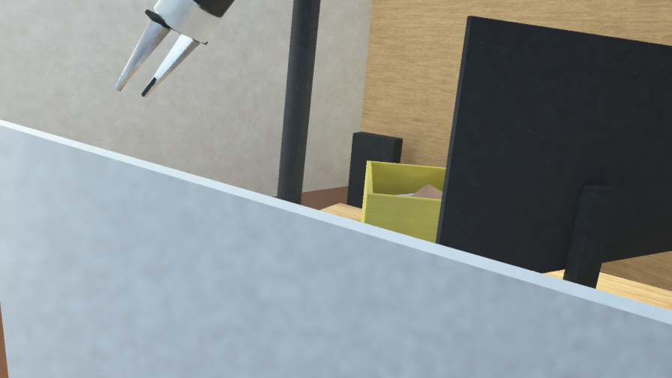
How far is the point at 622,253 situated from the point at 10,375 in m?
1.074

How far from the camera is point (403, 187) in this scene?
44.75 inches

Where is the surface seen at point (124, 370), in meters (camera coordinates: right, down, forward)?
(-0.257, 0.220, 0.585)

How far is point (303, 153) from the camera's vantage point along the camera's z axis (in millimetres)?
902

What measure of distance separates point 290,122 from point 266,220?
1.622 feet

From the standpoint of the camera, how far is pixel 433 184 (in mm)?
1131

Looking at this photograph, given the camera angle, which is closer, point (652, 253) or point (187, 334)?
point (187, 334)

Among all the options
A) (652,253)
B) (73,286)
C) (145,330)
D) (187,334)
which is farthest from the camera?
(652,253)

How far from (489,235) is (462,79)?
0.237m

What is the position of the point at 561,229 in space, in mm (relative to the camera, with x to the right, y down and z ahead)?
(362, 64, 772)

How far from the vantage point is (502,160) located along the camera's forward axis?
675 mm

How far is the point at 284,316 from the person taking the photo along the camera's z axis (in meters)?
0.416

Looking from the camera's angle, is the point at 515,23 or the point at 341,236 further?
the point at 515,23

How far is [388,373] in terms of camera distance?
364 millimetres

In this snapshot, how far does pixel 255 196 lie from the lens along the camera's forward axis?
42.6cm

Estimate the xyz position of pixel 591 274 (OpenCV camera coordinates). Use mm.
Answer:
(423, 142, 797)

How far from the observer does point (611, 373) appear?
0.907 ft

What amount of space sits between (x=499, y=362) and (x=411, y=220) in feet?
1.785

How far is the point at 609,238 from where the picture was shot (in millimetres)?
837

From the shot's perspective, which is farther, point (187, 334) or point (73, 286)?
point (73, 286)

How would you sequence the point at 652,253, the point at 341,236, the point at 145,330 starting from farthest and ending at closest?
1. the point at 652,253
2. the point at 145,330
3. the point at 341,236

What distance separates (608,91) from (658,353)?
0.582 metres

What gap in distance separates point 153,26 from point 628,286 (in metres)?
1.108
